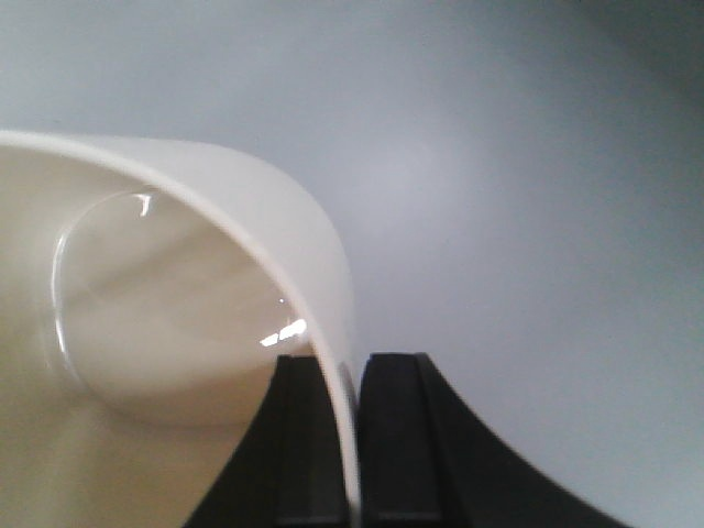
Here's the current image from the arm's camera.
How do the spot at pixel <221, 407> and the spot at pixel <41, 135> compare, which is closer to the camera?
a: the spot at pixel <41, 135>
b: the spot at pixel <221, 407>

b

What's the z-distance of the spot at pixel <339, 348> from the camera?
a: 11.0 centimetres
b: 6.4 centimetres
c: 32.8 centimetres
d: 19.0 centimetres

a

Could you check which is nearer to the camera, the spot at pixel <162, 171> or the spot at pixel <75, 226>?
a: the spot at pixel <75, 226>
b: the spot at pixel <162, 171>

b

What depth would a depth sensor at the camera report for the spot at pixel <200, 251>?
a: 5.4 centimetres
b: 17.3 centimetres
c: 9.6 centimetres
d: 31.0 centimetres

b

